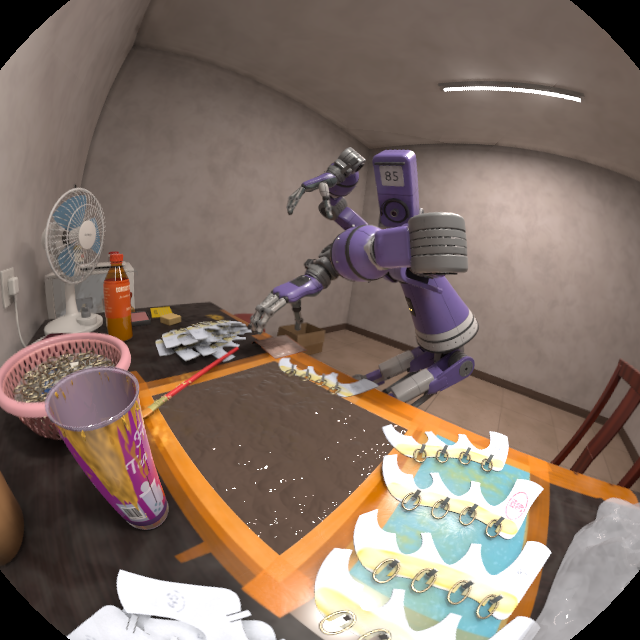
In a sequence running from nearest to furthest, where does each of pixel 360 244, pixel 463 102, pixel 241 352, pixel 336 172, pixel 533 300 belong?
pixel 360 244
pixel 241 352
pixel 336 172
pixel 463 102
pixel 533 300

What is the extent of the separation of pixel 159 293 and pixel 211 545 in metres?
1.821

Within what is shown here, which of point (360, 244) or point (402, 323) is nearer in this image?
point (360, 244)

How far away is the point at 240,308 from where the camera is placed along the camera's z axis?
211.9 centimetres

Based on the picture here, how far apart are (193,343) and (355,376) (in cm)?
74.2

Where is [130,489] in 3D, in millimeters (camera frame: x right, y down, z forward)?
(-135, 121, 107)

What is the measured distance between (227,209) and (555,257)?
305.8cm

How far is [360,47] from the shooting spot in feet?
3.029

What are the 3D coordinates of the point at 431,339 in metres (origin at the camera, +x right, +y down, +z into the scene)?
(0.400, 0.070, 0.814)

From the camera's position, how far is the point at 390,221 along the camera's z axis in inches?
29.58

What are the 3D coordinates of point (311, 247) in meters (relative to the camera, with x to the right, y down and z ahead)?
(-0.091, -0.777, 2.546)

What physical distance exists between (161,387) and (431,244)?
482 mm

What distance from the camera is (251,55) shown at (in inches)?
40.80

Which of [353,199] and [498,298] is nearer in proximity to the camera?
[498,298]

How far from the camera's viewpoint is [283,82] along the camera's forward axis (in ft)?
4.742

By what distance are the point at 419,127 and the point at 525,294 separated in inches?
81.37

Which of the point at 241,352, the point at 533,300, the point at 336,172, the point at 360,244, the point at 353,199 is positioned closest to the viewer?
the point at 360,244

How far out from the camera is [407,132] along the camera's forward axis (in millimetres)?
2092

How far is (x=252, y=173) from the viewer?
1.784 meters

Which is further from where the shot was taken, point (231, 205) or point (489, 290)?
point (489, 290)

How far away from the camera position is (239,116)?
1.477m

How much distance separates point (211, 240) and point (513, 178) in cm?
298.5

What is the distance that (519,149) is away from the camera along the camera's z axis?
1518 millimetres
